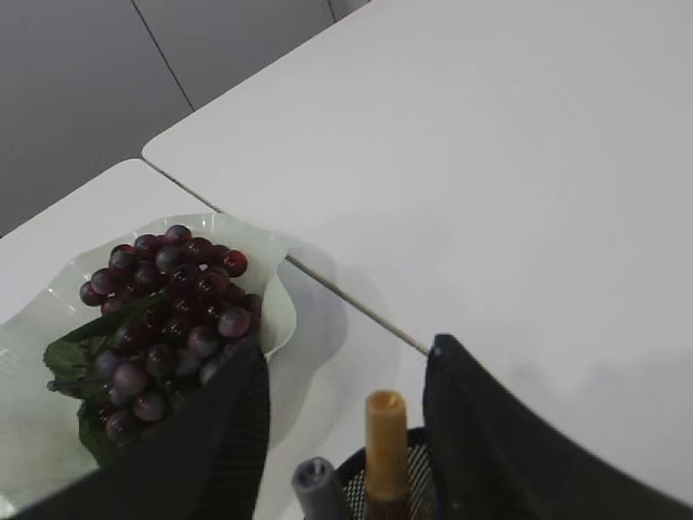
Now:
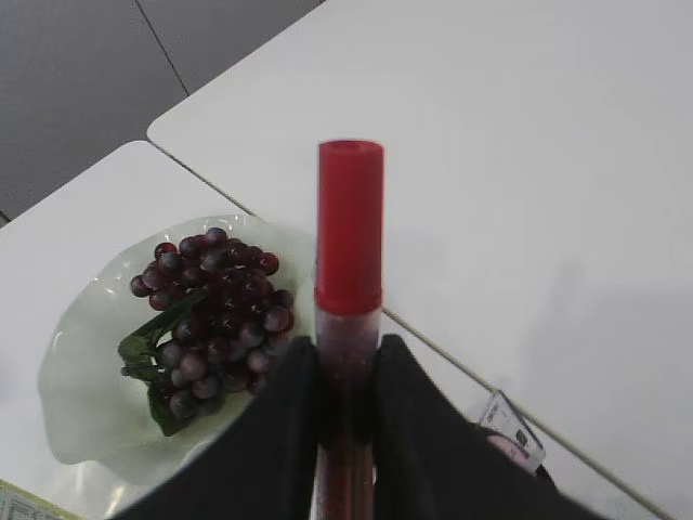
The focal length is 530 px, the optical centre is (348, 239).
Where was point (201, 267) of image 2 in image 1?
[156, 266]
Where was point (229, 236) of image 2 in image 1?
[193, 235]
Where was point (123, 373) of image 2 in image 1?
[50, 388]
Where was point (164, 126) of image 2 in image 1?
[162, 144]
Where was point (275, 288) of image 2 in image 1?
[244, 292]
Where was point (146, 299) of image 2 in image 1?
[98, 308]
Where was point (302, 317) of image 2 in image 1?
[269, 322]
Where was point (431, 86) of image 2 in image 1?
[435, 82]
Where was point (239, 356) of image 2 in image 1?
[190, 369]
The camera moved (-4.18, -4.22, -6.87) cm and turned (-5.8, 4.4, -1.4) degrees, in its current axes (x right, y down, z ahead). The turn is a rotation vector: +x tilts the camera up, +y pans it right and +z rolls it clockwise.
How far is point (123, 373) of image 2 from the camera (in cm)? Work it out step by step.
Same point in image 1: (50, 388)
Lens distortion: small
With the camera's turn undone = (50, 388) rotated by (5.8, -4.4, 1.4) degrees = (-1, 329)
Disparity in x = -1 - 123 = -124 px
Pixels from centre = -1 - 348 = -349 px
Depth = (focal length * move right - pixels from centre * move ahead) / disparity = (530 * (-4.18) - (-349) * (-6.87)) / (-124) = (-2215.4 - 2397.63) / (-124) = -4613.03 / (-124) = 37.2 cm
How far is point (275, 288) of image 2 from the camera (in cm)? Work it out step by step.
Same point in image 1: (244, 292)
Lens distortion: small
With the camera's turn undone = (244, 292) rotated by (5.8, -4.4, 1.4) degrees = (201, 236)
Disparity in x = 201 - 275 = -74 px
Pixels from centre = 201 - 348 = -147 px
Depth = (focal length * move right - pixels from centre * move ahead) / disparity = (530 * (-4.18) - (-147) * (-6.87)) / (-74) = (-2215.4 - 1009.89) / (-74) = -3225.29 / (-74) = 43.6 cm
